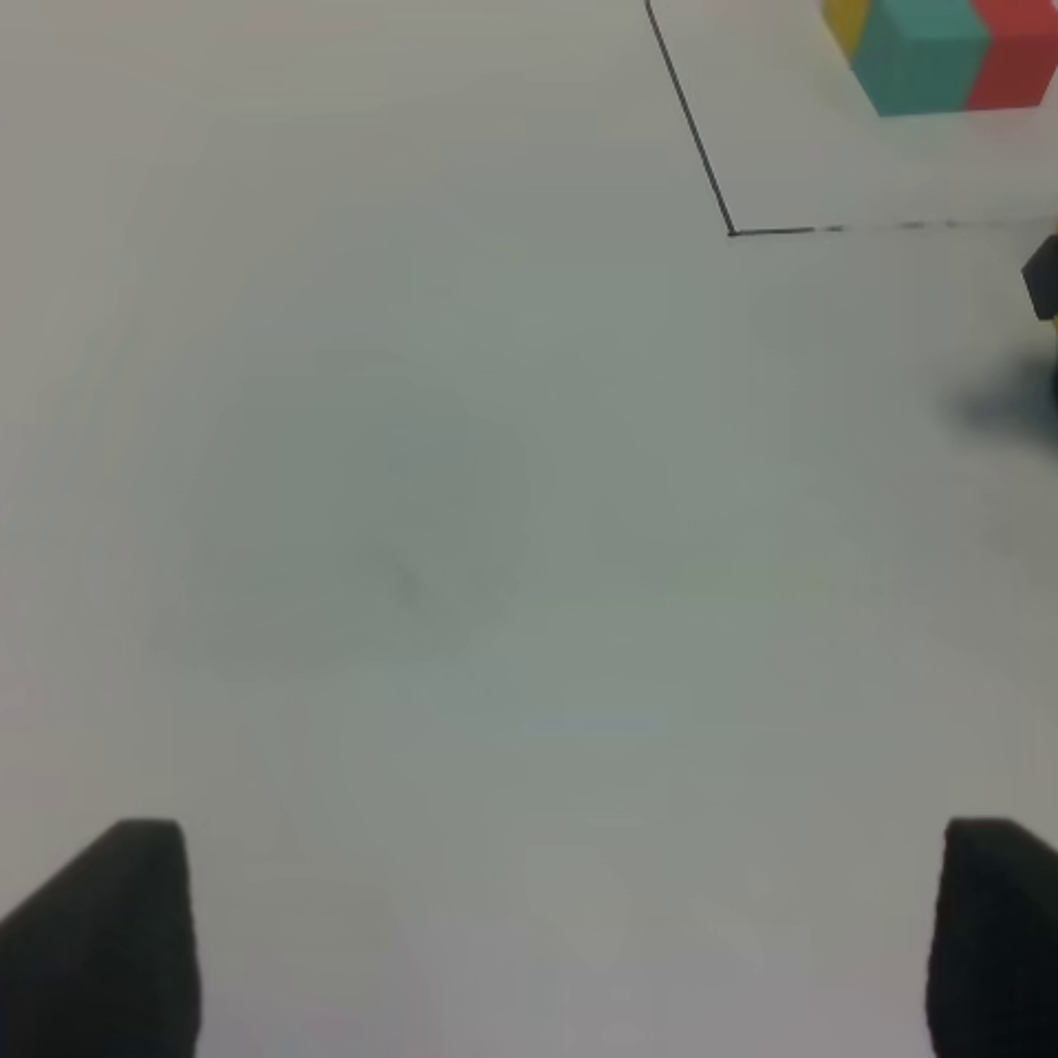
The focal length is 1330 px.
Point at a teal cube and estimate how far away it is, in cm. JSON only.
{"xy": [920, 56], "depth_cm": 56.4}
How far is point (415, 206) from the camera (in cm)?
52.2
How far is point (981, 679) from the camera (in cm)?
41.3
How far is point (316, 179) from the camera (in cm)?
52.6
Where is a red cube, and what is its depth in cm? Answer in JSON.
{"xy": [999, 87], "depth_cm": 58.3}
